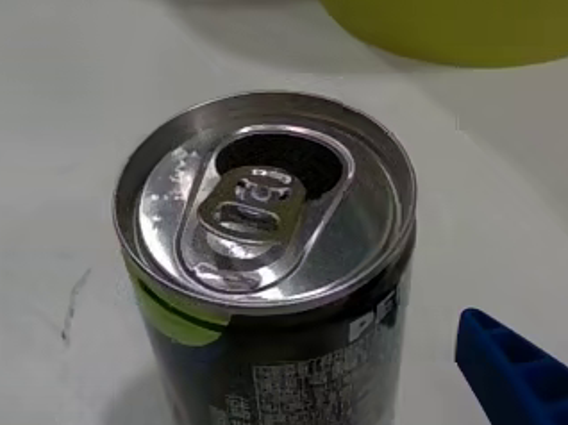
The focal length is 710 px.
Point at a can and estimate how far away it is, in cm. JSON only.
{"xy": [268, 329], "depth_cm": 10.7}
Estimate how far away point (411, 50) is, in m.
0.311
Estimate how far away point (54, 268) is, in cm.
24.6
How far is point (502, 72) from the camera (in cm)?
29.9
